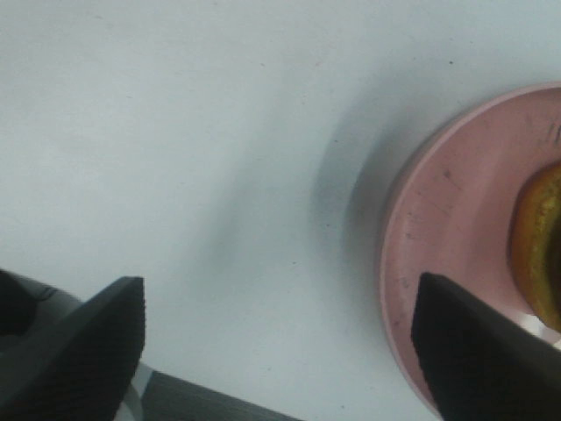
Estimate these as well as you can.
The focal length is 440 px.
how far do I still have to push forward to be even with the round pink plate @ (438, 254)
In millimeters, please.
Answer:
127 mm
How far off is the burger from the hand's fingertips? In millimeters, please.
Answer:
185 mm
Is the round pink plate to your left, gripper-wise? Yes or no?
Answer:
no
